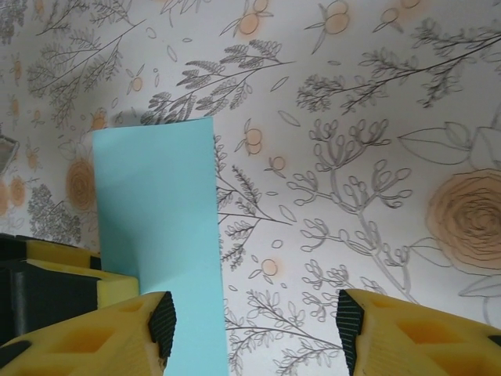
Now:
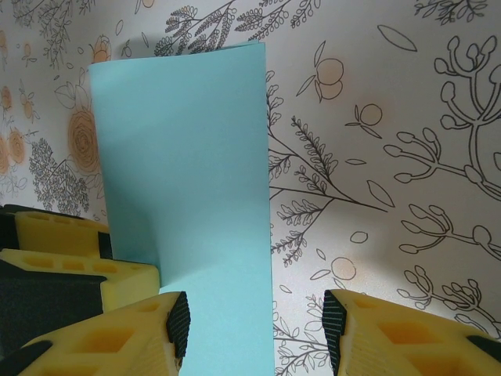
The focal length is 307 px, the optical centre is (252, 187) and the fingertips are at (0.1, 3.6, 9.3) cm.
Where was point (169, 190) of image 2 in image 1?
[148, 219]
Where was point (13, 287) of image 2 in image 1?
[38, 279]
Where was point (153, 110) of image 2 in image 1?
[138, 162]
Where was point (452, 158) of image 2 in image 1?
[323, 189]
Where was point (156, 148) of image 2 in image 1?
[140, 188]
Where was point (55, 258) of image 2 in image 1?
[63, 266]
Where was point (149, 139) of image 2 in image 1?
[135, 182]
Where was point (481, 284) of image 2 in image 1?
[347, 267]
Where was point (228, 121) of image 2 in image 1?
[190, 169]
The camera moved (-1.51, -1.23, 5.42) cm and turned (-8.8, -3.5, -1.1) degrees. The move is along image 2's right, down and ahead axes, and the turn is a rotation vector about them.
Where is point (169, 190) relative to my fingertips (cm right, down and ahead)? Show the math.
Match in image 1: (148, 219)
Lens distortion: small
Corrected for the turn = (148, 219) rotated by (8.8, 3.5, 1.1) degrees = (169, 170)
Disparity in y = 170 - 190 = -20 px
Pixels from centre = 170 - 187 = -17 px
Depth = (focal length * move down - pixels from centre * move ahead) / disparity = (307 * (-1.23) - (-17) * 5.42) / (-20) = (-377.61 - (-92.14)) / (-20) = -285.47 / (-20) = 14.3 cm
Right of the camera = (x - centre x) * depth / focal length = (169 - 252) * 14.3 / 307 = -3.9 cm
Down from the camera = (y - centre y) * depth / focal length = (190 - 187) * 14.3 / 307 = 0.1 cm
From the fingertips = (right, down, depth) - fingertips = (-3.9, 0.1, 14.3) - (0.1, 3.6, 9.3) = (-4.0, -3.5, 5.0) cm
Is that point where the fingertips would close? no
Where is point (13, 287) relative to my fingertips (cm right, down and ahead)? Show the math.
Match in image 1: (38, 279)
Lens distortion: small
Corrected for the turn = (38, 279) rotated by (8.8, 3.5, 1.1) degrees = (70, 223)
Disparity in y = 223 - 287 = -64 px
Pixels from centre = 223 - 187 = 36 px
Depth = (focal length * move down - pixels from centre * move ahead) / disparity = (307 * (-1.23) - 36 * 5.42) / (-64) = (-377.61 - 195.12) / (-64) = -572.73 / (-64) = 8.9 cm
Right of the camera = (x - centre x) * depth / focal length = (13 - 252) * 8.9 / 307 = -6.9 cm
Down from the camera = (y - centre y) * depth / focal length = (287 - 187) * 8.9 / 307 = 2.9 cm
From the fingertips = (right, down, depth) - fingertips = (-6.9, 2.9, 8.9) - (0.1, 3.6, 9.3) = (-7.0, -0.7, -0.4) cm
Is that point where the fingertips would close? no
